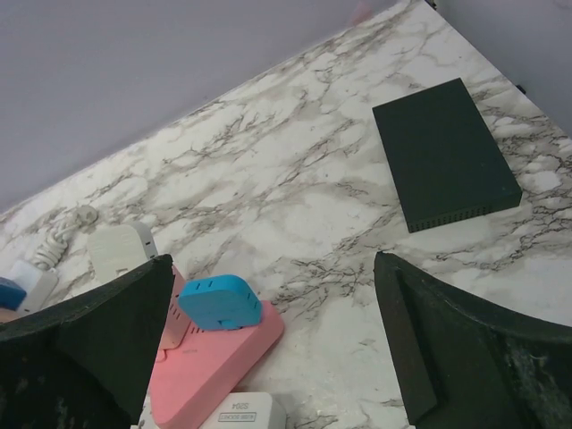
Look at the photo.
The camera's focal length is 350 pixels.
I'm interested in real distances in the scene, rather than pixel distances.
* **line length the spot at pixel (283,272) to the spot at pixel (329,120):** 21 centimeters
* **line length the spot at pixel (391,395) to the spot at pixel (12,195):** 75 centimeters
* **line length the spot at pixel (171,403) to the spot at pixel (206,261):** 17 centimeters
